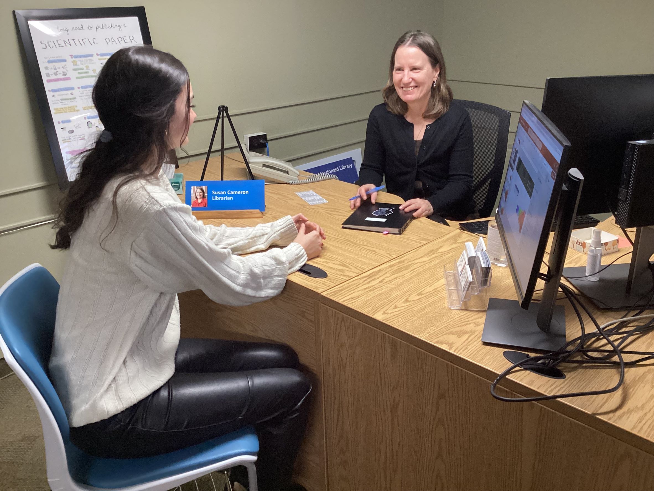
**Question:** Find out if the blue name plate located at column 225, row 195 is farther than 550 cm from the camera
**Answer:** No

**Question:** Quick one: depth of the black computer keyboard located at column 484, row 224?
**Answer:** About 222 cm

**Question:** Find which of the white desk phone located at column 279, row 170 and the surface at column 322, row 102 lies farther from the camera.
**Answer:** The surface at column 322, row 102

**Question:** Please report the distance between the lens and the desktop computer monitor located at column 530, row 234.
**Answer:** About 159 cm

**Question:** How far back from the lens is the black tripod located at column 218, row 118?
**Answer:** About 250 cm

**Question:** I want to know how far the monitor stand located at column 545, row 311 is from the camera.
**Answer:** About 168 cm

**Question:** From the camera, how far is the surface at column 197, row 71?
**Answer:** About 297 cm

